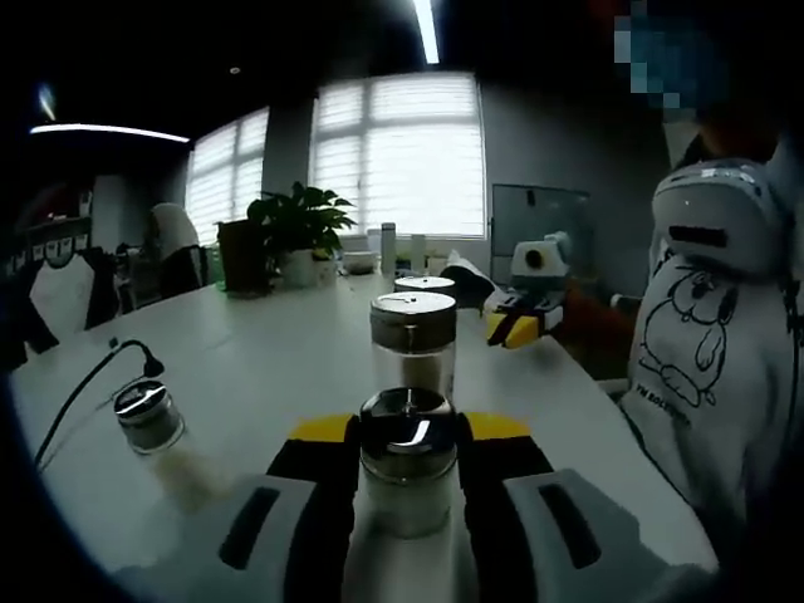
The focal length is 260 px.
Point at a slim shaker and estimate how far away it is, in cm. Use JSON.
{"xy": [411, 320], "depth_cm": 14.5}
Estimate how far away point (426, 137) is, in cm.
219.3
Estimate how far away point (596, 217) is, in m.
1.959
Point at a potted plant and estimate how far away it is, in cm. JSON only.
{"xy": [299, 222], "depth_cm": 81.2}
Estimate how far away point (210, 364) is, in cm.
29.5
